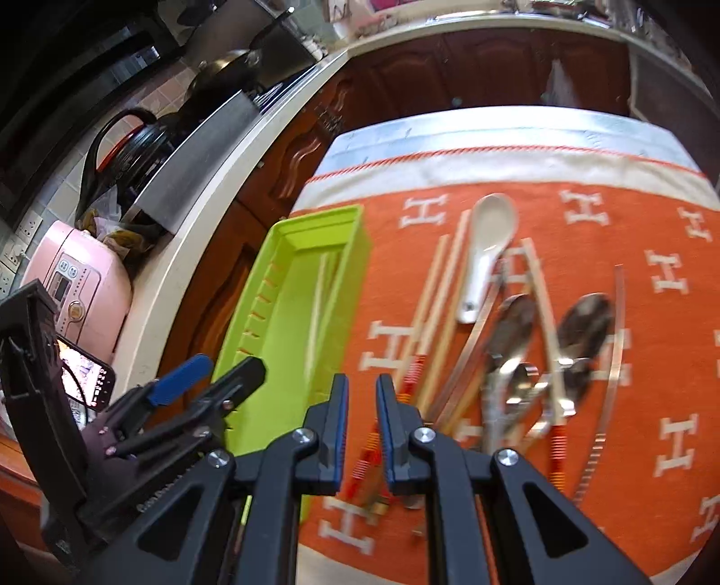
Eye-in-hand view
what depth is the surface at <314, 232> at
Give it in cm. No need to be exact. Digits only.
29
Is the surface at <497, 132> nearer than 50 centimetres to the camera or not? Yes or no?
Yes
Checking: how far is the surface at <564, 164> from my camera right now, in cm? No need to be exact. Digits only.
22
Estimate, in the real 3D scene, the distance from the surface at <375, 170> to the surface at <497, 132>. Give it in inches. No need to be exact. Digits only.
7
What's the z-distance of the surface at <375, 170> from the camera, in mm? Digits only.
340
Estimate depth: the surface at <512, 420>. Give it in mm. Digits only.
153
